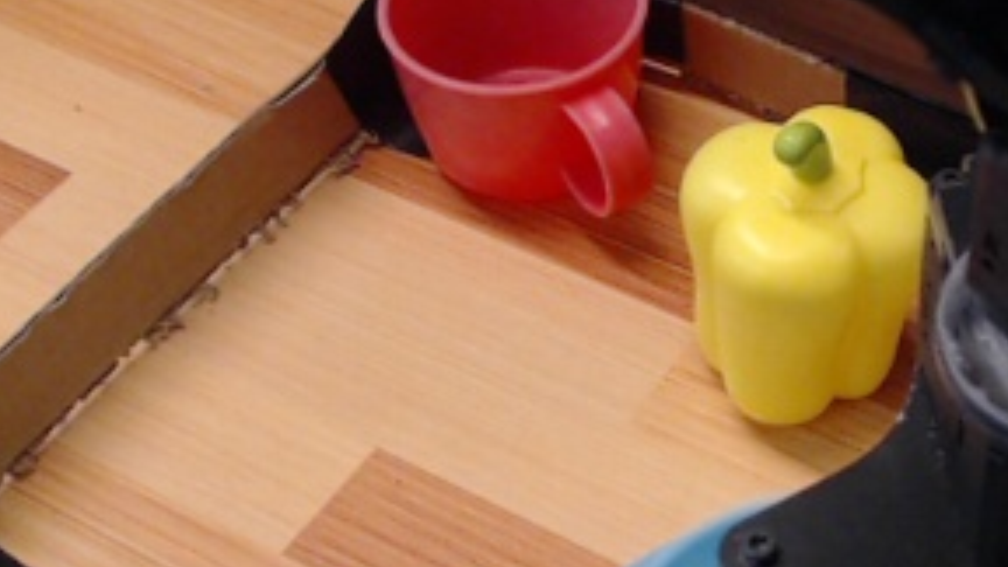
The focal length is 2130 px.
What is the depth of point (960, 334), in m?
0.29
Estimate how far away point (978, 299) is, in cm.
28.9
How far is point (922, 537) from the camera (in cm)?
32.2
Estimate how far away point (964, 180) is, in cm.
31.4
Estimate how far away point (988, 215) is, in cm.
27.5
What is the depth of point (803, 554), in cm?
32.0
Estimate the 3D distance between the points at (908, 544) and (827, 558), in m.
0.01
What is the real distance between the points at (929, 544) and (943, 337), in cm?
4.5
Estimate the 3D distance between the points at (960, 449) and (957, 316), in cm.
3.1
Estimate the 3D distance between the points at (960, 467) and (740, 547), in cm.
3.5
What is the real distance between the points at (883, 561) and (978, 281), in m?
0.05
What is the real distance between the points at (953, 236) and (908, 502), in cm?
4.6
